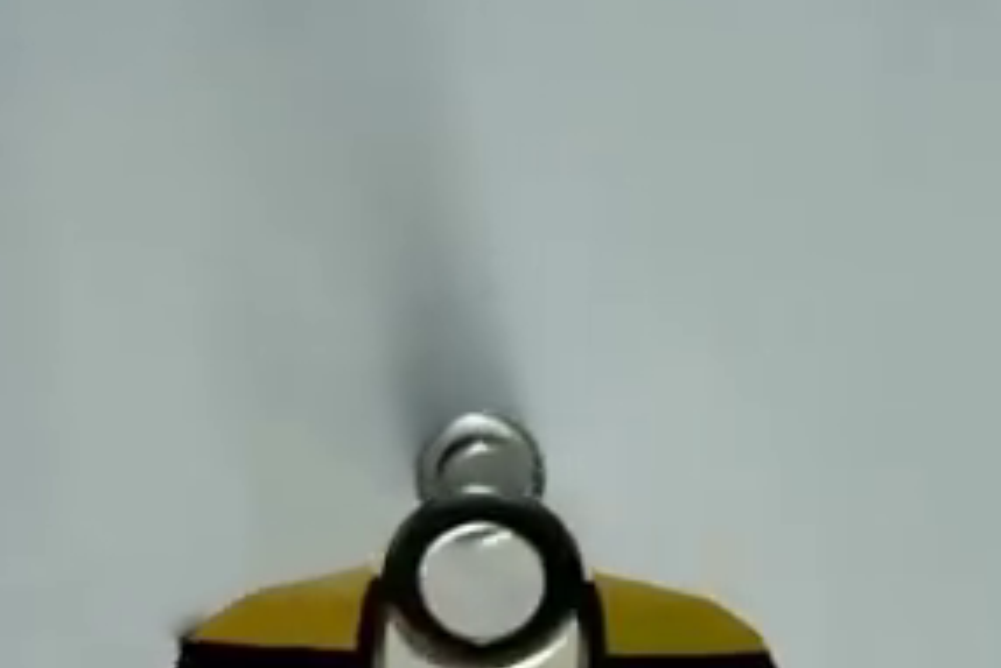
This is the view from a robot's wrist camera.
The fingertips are eighty-six millimetres off the table.
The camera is two hundred twenty-three millimetres above the table.
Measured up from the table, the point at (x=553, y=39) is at zero millimetres.
